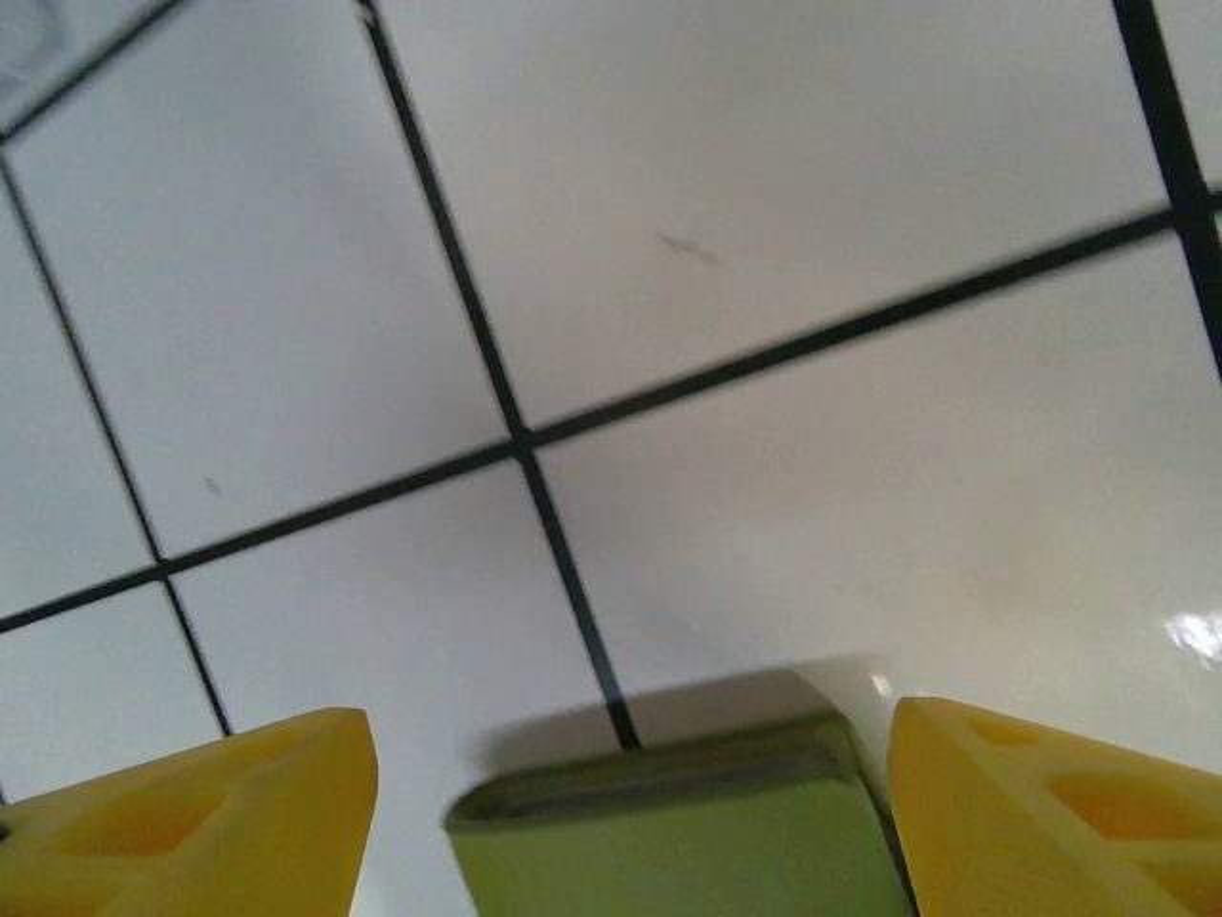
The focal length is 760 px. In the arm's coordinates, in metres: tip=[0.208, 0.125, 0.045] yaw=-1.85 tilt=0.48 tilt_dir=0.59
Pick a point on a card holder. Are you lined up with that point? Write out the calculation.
Card holder: at (669, 831)
Spot straight below the gripper: (704, 639)
Gap right in the image ≈ -0.001 m
Gap up in the image ≈ -0.025 m
Image right, in the arm's axes = (cos(yaw), sin(yaw)) = (cos(-1.85), sin(-1.85)) = (-0.276, -0.961)
Image up, in the arm's axes = (-sin(yaw), cos(yaw)) = (0.961, -0.276)
Move = gap right * image right + gap up * image up = -0.001 * (-0.276, -0.961) + (-0.025) * (0.961, -0.276) = (-0.024, 0.008) m
New position = tip + move = (0.208, 0.125) + (-0.024, 0.008) = (0.184, 0.133) m
Length of the move = sqrt((-0.024)^2 + 0.008^2) = 0.025 m
Lined up (within 0.02 m)? 0.025 >= 0.02, so no
